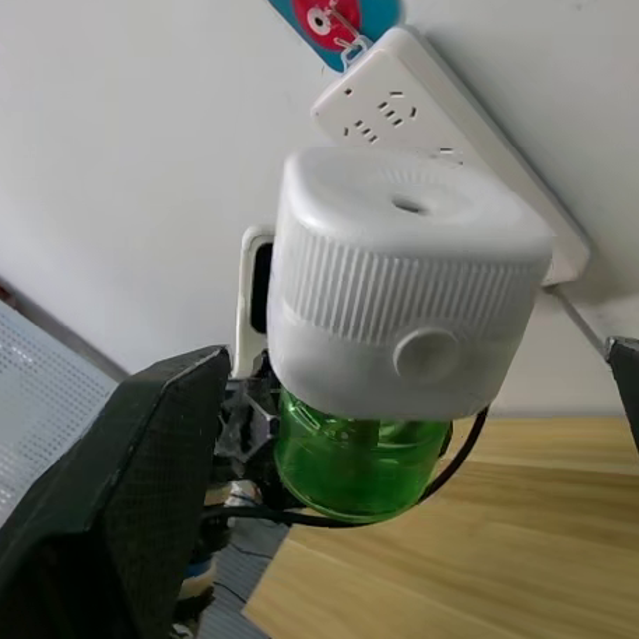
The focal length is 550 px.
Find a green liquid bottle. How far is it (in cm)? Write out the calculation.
Location: (334, 481)
Endpoints: (275, 448), (429, 477)
Span in the image = √((429 − 275)² + (477 − 448)²) = 157 px
Real span ≈ 3.2 cm
Distance from the camera = focal length × real span / span in the image = 550 × 3.2 / 157 = 11.2 cm
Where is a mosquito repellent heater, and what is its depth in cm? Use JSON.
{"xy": [408, 267], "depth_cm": 7.4}
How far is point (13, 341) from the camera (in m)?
1.153
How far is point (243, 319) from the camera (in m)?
0.237
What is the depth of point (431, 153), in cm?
32.7
